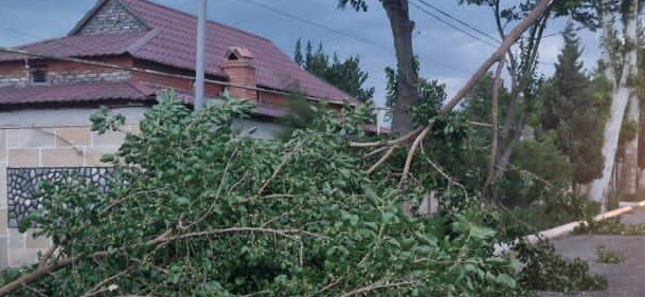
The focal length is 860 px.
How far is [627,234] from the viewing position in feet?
76.9

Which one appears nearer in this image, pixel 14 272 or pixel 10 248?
pixel 14 272

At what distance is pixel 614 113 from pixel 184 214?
28.9m

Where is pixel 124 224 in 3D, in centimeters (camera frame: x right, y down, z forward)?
(-126, 49, 561)

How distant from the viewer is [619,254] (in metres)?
17.3

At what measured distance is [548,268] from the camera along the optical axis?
458 inches

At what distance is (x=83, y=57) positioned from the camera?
59.5ft

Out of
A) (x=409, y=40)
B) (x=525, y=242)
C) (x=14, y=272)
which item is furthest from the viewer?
(x=409, y=40)

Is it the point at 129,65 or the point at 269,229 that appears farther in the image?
the point at 129,65

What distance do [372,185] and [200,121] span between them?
1430 mm

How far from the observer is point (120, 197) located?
5.92 m

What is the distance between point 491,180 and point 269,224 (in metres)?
4.88

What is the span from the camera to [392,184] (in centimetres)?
843

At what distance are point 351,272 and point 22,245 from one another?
12785 millimetres

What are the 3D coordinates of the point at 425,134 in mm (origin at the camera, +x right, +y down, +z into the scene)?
(1042, -138, 8635)

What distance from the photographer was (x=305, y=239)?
19.0 ft

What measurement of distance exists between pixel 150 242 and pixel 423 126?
404cm

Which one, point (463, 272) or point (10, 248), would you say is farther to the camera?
point (10, 248)

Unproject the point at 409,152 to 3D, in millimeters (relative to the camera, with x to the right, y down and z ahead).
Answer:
(854, 42, 8369)

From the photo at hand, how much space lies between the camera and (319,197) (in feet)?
19.9

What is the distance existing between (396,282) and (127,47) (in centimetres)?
1490

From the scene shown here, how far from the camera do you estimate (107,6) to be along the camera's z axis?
23425 mm

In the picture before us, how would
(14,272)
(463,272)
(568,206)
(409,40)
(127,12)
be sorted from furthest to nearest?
(127,12) > (409,40) > (568,206) > (14,272) > (463,272)
